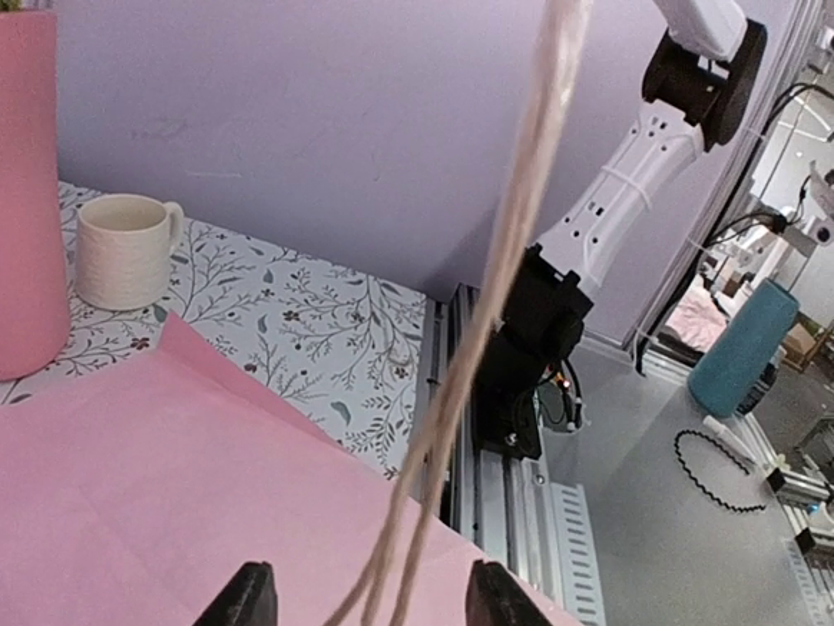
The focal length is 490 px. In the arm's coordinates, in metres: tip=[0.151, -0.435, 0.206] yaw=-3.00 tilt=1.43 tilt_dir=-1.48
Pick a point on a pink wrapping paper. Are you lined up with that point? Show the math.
Pink wrapping paper: pixel (90, 512)
Spot straight below the gripper: below the image
Offset right in the image ≈ -0.130 m
Offset up in the image ≈ 0.108 m
Image right, in the arm's axes = (cos(yaw), sin(yaw)) = (cos(-3.00), sin(-3.00)) = (-0.990, -0.141)
Image up, in the arm's axes = (-sin(yaw), cos(yaw)) = (0.141, -0.990)
Move = offset right × image right + offset up × image up = -0.130 × (-0.990, -0.141) + 0.108 × (0.141, -0.990) = (0.144, -0.089) m
Goal = tip + move = (0.151, -0.435) + (0.144, -0.089) = (0.295, -0.524) m
Distance to move = √(0.144² + (-0.089)²) = 0.169 m
Lined up (within 0.02 m)? 0.169 ≥ 0.02, so no
